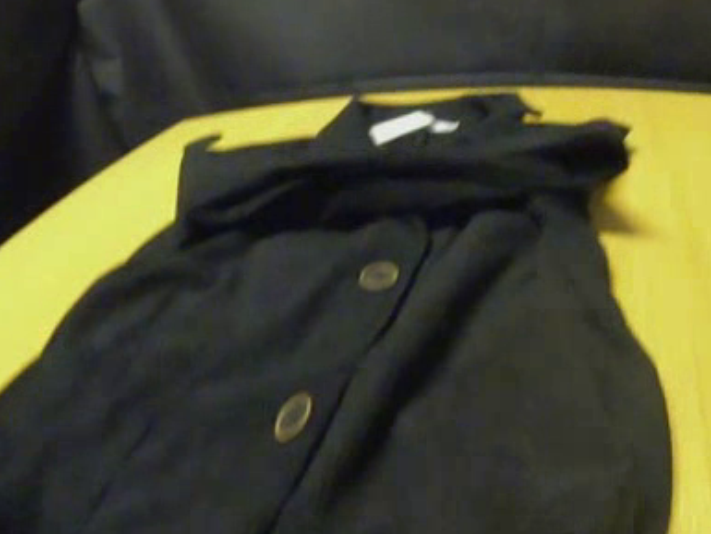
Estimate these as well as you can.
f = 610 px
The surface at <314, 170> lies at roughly 39.2 cm from the camera.
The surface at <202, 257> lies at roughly 39.1 cm from the camera.
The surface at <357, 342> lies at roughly 29.3 cm from the camera.
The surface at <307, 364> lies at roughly 28.8 cm from the camera.
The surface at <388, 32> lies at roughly 94.2 cm from the camera.
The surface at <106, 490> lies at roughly 24.3 cm from the camera.
